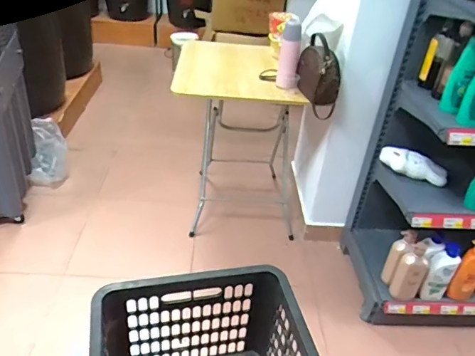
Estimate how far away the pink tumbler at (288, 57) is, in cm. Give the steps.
Edge pixels: (294, 18), (285, 89)
Real span ≈ 26.2 cm
Span in the image = √((294 − 285)² + (89 − 18)²) = 72 px
Focal length ≈ 420 px
Depth = focal length × real span / span in the image = 420 × 26.2 / 72 = 152.8 cm
